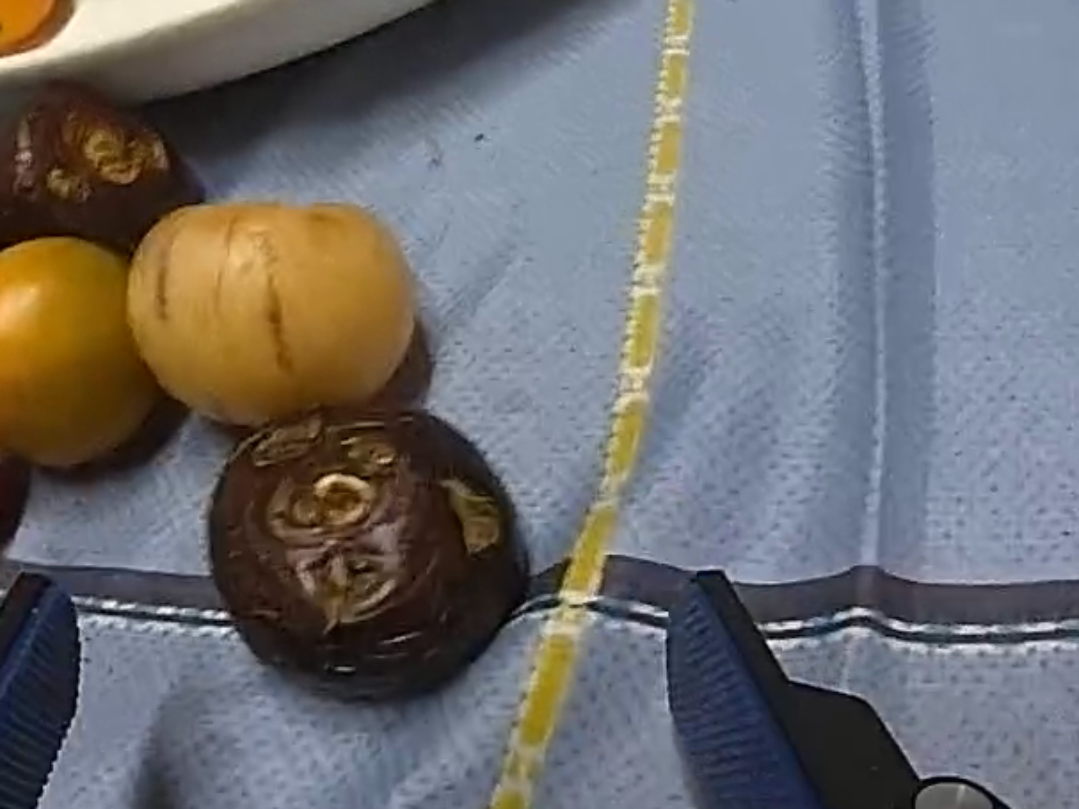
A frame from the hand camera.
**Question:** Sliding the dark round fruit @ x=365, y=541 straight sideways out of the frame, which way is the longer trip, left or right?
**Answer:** right

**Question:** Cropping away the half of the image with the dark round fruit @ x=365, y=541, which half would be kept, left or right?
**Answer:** right

